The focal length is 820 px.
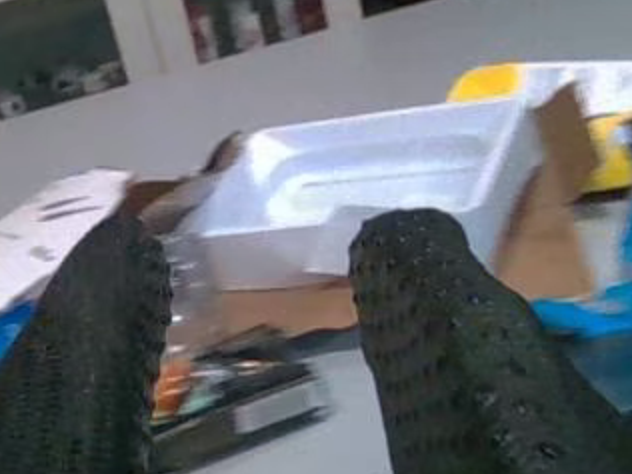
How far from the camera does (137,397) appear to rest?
2.80 inches

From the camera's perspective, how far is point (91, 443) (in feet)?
0.201

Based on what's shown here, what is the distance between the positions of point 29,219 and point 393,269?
401 mm

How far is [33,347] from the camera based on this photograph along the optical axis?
68 millimetres

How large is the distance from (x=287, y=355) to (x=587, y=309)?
106mm

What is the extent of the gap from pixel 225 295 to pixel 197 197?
0.055 meters

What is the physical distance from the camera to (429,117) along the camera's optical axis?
38.9 centimetres

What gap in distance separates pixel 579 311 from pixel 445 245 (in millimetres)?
213

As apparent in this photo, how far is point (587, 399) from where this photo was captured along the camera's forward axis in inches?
2.69

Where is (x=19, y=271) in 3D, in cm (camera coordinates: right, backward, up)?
(-15.5, -40.6, -1.8)

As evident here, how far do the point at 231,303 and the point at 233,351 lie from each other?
0.038 metres

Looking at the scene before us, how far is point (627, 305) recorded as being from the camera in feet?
0.950

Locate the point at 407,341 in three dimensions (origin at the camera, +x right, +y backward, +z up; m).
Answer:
(0.009, -0.086, -0.011)

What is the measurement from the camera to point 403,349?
0.087 meters

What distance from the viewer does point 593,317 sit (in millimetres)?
285

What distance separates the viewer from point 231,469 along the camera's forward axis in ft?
0.903

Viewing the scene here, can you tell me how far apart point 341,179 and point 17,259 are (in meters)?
0.176

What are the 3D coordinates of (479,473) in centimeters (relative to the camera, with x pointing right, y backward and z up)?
(1.3, -6.7, -1.9)
